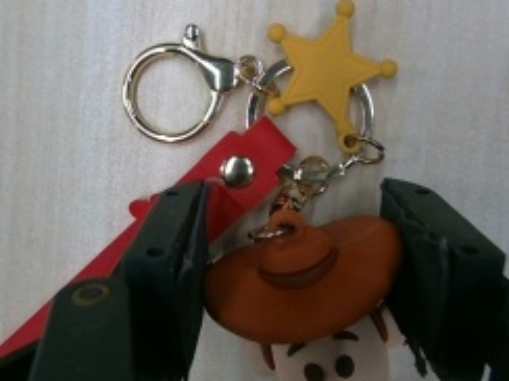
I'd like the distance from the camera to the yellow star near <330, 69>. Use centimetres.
10.3
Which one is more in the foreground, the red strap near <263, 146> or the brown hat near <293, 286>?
brown hat
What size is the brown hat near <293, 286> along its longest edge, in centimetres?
3.2
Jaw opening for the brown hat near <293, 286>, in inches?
0.8
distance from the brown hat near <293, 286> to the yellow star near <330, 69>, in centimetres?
5.3
